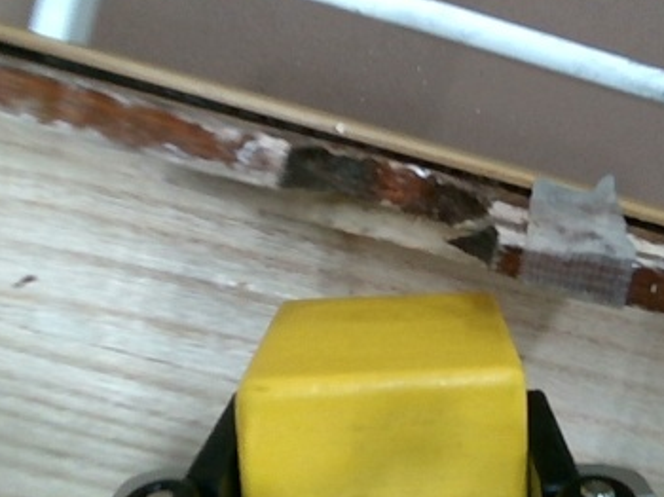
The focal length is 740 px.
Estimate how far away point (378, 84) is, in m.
0.306
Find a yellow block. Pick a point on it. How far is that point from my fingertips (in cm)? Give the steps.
Where the fingertips would meet: pixel (390, 423), depth ~ 16.4 cm
Yellow block: pixel (382, 408), depth ~ 12.3 cm
Forward = object depth - fingertip depth = 12.3 - 16.4 = -4.1 cm
Right of the fingertips ~ 0.1 cm
Down from the fingertips ~ -1.7 cm
Total distance = sqrt(forward**2 + right**2 + down**2) = sqrt((-4.1)**2 + 0.1**2 + (-1.7)**2) = 4.4 cm
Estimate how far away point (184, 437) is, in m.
0.195
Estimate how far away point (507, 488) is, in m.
0.127
